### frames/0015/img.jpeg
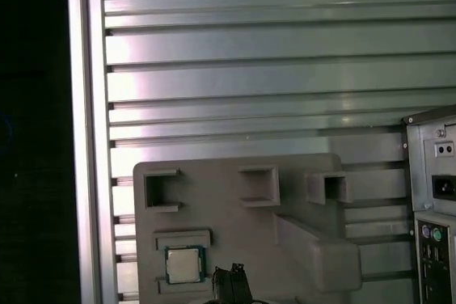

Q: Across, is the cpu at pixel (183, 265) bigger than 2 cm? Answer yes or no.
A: yes
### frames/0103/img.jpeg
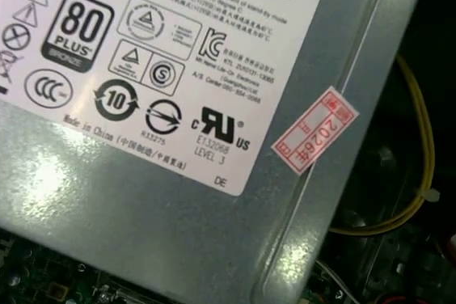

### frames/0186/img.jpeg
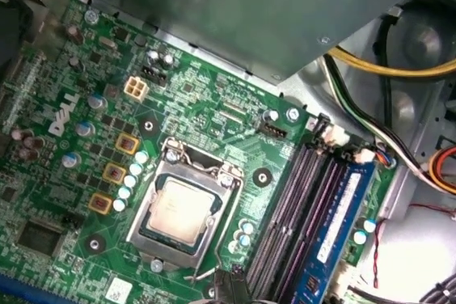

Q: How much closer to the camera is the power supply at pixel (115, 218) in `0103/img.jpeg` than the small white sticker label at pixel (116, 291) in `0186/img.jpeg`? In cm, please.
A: 13.3 cm
